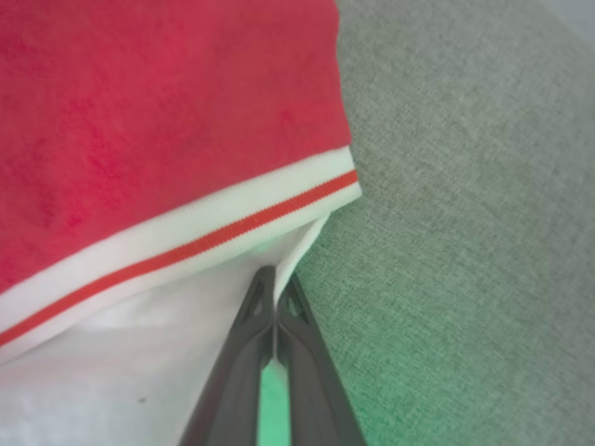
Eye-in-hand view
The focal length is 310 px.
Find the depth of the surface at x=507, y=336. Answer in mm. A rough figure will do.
111 mm
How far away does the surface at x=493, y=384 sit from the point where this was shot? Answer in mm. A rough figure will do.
111 mm
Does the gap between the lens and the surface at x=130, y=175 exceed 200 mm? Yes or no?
no
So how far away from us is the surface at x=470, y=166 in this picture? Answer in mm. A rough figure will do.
105 mm
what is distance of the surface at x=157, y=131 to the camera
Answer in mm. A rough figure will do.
87 mm
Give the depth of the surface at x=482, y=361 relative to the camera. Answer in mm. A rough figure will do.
109 mm
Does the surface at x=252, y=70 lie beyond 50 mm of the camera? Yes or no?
yes
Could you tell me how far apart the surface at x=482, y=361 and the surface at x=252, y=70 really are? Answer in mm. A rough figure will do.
123 mm
